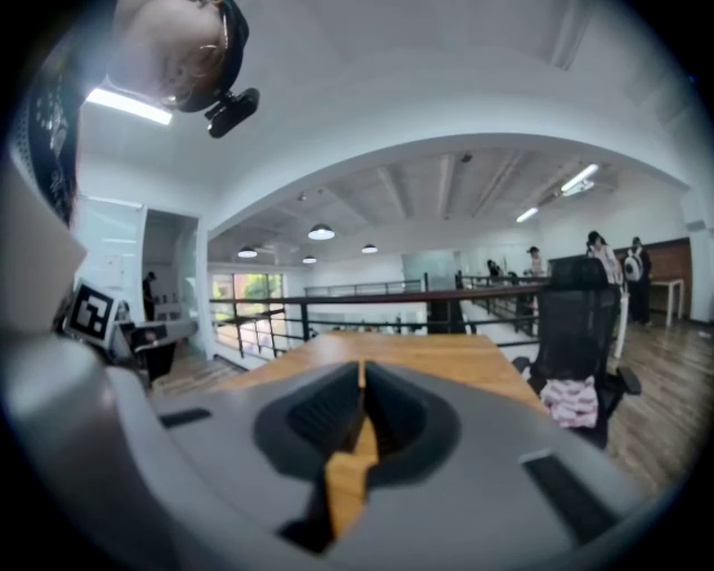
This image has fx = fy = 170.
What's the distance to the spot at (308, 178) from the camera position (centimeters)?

148cm

